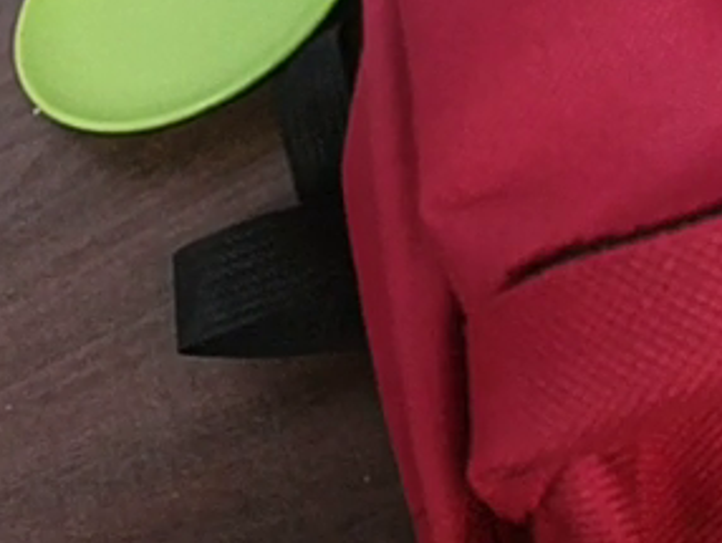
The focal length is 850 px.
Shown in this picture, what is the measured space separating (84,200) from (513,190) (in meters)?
0.228

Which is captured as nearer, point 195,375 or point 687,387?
point 687,387

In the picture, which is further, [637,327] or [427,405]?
[427,405]

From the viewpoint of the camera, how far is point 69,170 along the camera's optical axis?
0.305 m

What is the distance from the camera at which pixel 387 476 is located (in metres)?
0.223

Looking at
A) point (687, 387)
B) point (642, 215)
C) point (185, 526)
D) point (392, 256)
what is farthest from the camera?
point (185, 526)

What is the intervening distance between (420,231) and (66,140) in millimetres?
242

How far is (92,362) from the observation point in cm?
26.6

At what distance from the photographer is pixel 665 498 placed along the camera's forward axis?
82mm

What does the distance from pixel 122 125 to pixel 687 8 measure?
0.720ft

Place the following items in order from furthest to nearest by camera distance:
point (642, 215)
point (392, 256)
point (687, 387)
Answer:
point (392, 256)
point (642, 215)
point (687, 387)

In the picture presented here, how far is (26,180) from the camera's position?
1.016 feet

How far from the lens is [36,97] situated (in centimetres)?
30.1

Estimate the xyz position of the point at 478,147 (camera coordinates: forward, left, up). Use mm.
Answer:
(106, -15, 16)

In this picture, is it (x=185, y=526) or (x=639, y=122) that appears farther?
(x=185, y=526)

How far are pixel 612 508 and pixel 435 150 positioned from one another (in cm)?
5.1

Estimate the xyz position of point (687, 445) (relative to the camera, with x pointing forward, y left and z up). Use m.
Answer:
(0.080, -0.032, -0.018)

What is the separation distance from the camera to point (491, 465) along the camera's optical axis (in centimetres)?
7.6

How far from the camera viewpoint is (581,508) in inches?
3.14

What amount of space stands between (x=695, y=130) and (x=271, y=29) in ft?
0.742

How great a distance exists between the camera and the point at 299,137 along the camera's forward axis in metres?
0.250

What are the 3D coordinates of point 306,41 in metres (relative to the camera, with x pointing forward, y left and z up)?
(0.273, 0.019, 0.075)

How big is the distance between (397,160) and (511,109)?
0.73 inches
